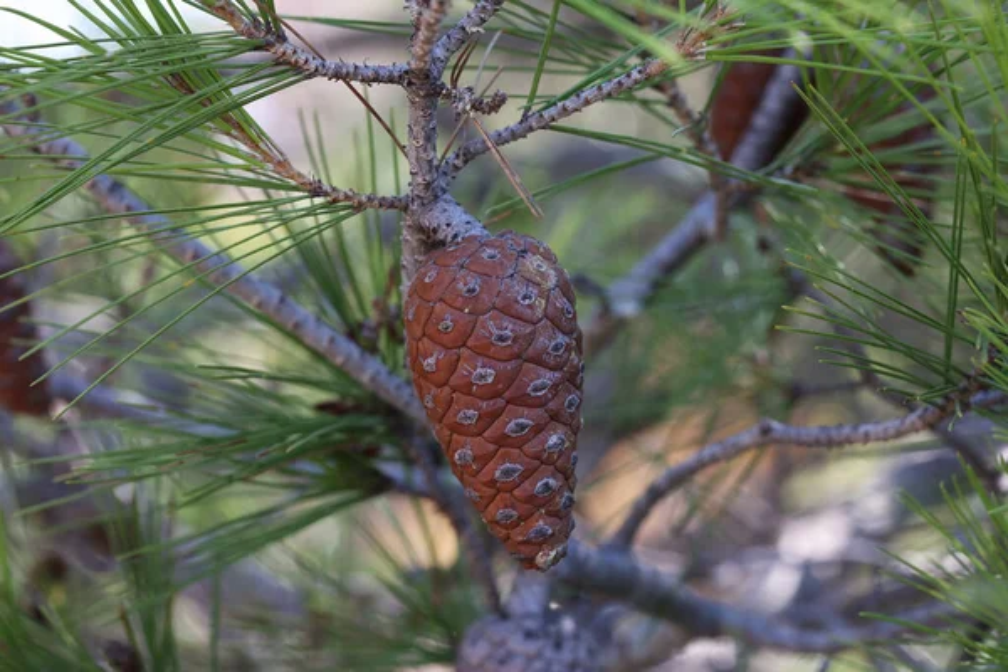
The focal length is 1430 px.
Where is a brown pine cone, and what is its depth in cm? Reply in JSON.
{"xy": [503, 383], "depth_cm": 34.4}
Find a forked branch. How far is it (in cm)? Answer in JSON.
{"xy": [800, 439], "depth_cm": 41.0}
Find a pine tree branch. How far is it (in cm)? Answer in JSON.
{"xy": [719, 614], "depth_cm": 55.8}
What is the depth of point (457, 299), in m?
0.34
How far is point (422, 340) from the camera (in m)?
0.35
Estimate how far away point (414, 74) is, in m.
0.34
